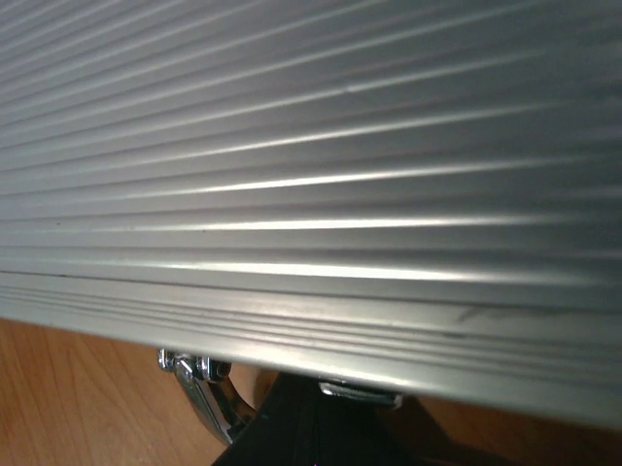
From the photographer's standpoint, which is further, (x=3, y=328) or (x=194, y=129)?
(x=3, y=328)

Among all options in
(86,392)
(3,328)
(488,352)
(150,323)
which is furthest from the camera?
(3,328)

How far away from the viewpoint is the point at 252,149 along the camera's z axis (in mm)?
71

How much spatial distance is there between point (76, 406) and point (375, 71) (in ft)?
0.549

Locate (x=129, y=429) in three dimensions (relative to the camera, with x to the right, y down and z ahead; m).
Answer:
(-0.065, 0.071, 0.135)

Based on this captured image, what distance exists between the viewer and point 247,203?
6.9cm

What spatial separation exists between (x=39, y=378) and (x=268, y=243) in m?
0.161

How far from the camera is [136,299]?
0.245 ft

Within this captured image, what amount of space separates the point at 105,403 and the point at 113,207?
0.100 m

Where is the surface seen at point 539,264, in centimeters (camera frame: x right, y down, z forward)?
(3.0, 0.4, 5.0)

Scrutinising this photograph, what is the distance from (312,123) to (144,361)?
113mm

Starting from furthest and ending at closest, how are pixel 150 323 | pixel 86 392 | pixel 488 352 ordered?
pixel 86 392 > pixel 150 323 > pixel 488 352

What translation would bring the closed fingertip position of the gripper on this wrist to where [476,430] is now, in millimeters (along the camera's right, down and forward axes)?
(36, 11, -10)

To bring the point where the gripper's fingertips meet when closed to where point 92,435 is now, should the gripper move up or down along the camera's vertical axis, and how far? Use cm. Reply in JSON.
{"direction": "down", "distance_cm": 4.4}

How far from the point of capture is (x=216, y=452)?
117 millimetres

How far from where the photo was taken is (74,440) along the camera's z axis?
0.488 ft

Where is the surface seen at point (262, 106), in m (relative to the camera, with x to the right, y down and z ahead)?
(-0.009, -0.024, 0.071)

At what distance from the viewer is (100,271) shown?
0.080 m

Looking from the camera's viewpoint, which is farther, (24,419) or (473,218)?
(24,419)

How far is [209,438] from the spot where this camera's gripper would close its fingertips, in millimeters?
51

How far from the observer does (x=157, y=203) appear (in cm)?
7.7

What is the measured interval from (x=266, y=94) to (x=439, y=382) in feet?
0.184

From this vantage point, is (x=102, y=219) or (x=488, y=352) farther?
(x=102, y=219)

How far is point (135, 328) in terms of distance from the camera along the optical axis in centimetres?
7.3

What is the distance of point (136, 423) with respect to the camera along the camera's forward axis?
0.134 meters

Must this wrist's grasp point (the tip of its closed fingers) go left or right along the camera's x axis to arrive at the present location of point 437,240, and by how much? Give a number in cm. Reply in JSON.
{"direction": "right", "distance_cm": 1.7}

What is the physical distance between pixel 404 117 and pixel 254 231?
0.032 metres
